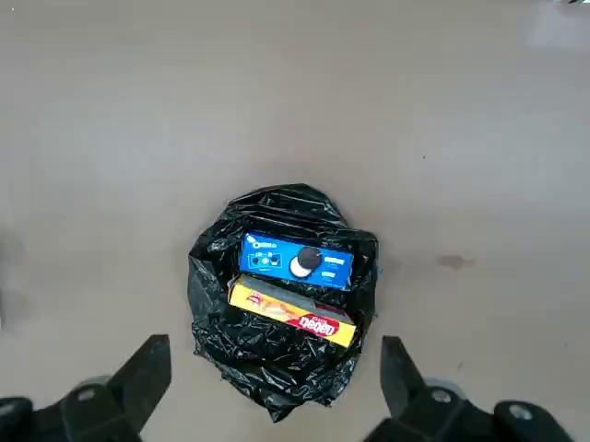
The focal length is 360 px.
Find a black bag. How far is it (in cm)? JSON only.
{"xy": [281, 366], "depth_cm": 63.6}
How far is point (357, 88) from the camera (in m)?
0.601
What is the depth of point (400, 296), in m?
0.650
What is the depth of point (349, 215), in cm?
62.8
